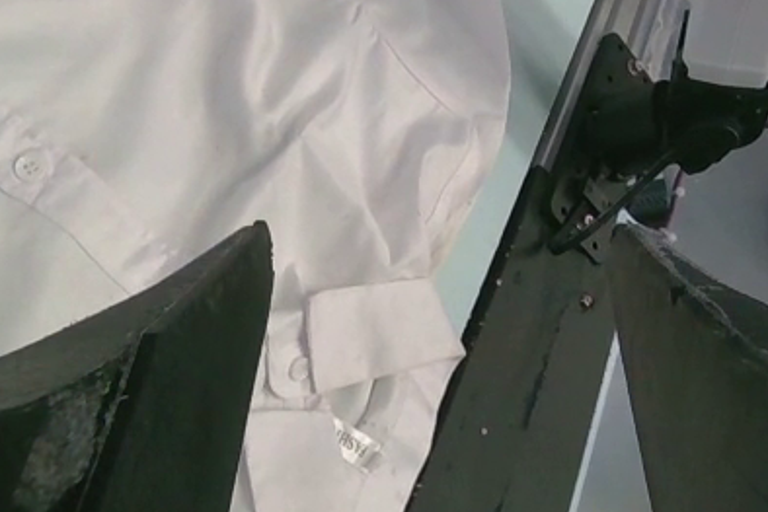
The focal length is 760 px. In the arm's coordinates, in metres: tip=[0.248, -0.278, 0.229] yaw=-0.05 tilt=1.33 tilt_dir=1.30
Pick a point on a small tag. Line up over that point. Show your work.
Small tag: at (359, 448)
Going straight down, the gripper lands at: (73, 340)
Error right in the picture: about 0.144 m
Error up in the picture: about -0.041 m
Picture right, in the arm's axes = (cos(yaw), sin(yaw)) = (cos(-0.05), sin(-0.05)) = (0.999, -0.050)
Picture up, in the arm's axes = (-sin(yaw), cos(yaw)) = (0.050, 0.999)
Move = error right * picture right + error up * picture up = 0.144 * (0.999, -0.050) + (-0.041) * (0.050, 0.999) = (0.142, -0.048) m
Goal = tip + move = (0.248, -0.278) + (0.142, -0.048) = (0.390, -0.326) m
Length of the move = sqrt(0.142^2 + (-0.048)^2) = 0.150 m
Already lined up (within 0.02 m)? 0.150 >= 0.02, so no
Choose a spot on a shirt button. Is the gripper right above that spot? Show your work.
Shirt button: at (32, 166)
Going straight down, the gripper lands at: (73, 340)
Error right in the picture: about -0.027 m
Error up in the picture: about 0.066 m
Picture right, in the arm's axes = (cos(yaw), sin(yaw)) = (cos(-0.05), sin(-0.05)) = (0.999, -0.050)
Picture up, in the arm's axes = (-sin(yaw), cos(yaw)) = (0.050, 0.999)
Move = error right * picture right + error up * picture up = -0.027 * (0.999, -0.050) + 0.066 * (0.050, 0.999) = (-0.024, 0.067) m
Goal = tip + move = (0.248, -0.278) + (-0.024, 0.067) = (0.224, -0.211) m
Length of the move = sqrt((-0.024)^2 + 0.067^2) = 0.071 m
Lined up (within 0.02 m)? 0.071 >= 0.02, so no
